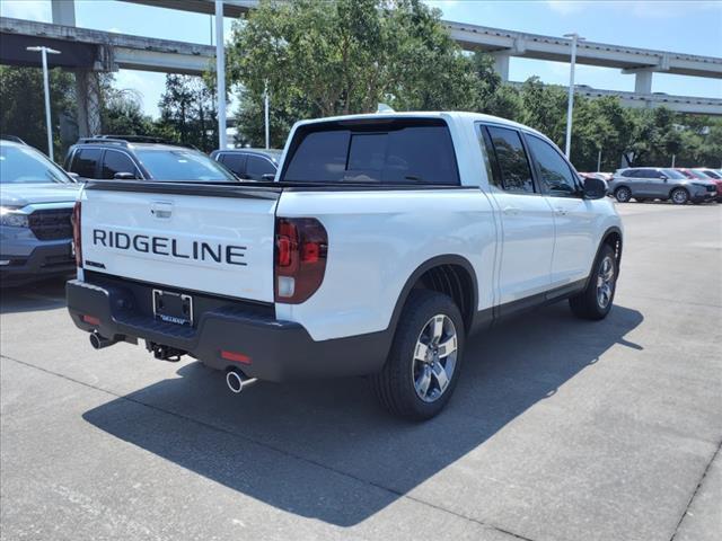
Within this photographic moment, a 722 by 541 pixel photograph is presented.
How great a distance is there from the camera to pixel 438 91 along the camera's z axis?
22500mm

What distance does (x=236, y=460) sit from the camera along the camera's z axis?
357 centimetres

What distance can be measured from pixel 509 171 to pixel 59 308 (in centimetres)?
535

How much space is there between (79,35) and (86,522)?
44422 mm

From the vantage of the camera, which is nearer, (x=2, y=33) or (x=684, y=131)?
(x=2, y=33)

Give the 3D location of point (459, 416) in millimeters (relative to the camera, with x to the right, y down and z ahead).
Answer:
(654, 969, 4176)

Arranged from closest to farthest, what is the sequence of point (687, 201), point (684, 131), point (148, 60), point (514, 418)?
point (514, 418)
point (687, 201)
point (148, 60)
point (684, 131)

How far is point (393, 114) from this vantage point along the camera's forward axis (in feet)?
15.4

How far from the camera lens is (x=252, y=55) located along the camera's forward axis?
809 inches

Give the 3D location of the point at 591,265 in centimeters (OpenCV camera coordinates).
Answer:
(230, -5, 628)

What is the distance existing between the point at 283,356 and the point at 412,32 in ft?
66.3

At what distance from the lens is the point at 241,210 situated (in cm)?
327

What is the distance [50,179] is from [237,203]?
22.0 feet

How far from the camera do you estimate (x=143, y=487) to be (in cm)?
329

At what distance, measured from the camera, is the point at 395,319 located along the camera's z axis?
11.8 feet

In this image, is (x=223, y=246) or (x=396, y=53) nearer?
(x=223, y=246)

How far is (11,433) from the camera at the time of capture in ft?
12.9

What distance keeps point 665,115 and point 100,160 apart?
58.0 meters

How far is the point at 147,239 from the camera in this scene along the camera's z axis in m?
3.76

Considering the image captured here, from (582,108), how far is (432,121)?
52496 millimetres

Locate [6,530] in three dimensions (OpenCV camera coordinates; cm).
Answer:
(-164, 120, 291)

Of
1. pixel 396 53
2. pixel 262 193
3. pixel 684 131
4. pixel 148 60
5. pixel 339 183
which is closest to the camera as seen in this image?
pixel 262 193

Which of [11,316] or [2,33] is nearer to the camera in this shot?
[11,316]
